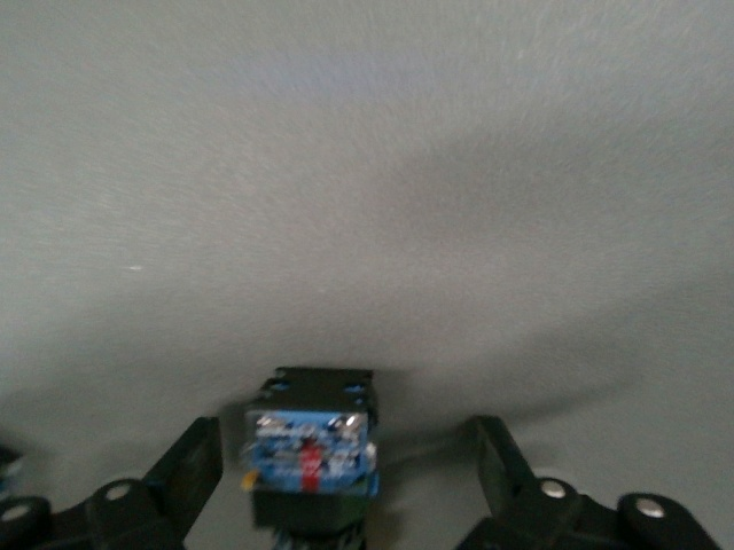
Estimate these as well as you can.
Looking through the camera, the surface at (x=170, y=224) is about 5 inches away.
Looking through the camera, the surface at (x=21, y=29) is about 5 inches away.
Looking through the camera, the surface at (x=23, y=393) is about 6 inches away.
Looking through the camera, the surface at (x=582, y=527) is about 4 inches away.
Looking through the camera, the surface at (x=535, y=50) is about 5 inches away.
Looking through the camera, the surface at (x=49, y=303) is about 6 inches away.
